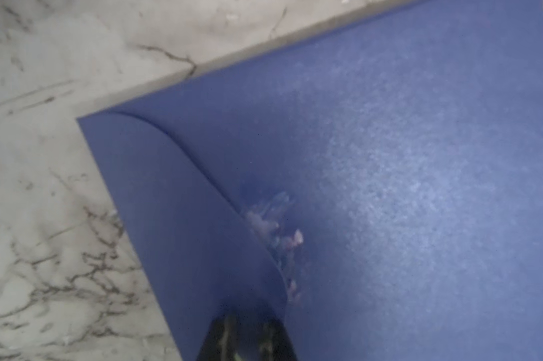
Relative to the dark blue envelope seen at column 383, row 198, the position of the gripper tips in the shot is lower.
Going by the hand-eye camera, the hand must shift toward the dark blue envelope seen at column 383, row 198 up.
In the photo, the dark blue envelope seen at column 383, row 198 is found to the right of the gripper.
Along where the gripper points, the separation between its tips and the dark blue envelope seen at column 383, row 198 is 0.012 metres.
